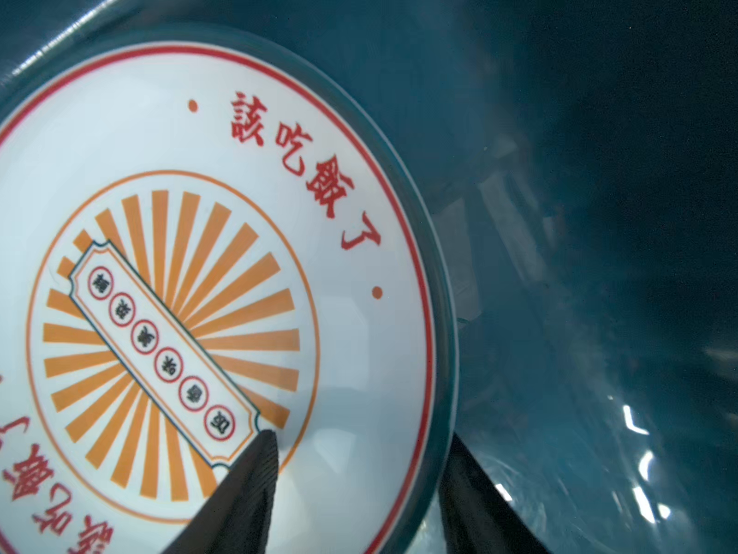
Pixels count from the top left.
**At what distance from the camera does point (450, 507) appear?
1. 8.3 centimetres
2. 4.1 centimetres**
1. 8.3 centimetres

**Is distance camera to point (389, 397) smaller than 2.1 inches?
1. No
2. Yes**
1. No

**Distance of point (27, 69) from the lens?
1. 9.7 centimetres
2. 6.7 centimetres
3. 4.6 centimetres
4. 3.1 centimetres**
1. 9.7 centimetres

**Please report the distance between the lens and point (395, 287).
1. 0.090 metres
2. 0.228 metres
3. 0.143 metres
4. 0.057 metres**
1. 0.090 metres

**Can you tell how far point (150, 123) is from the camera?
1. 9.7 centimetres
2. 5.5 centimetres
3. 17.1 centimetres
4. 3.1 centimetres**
1. 9.7 centimetres

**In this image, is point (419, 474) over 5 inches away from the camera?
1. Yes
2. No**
2. No

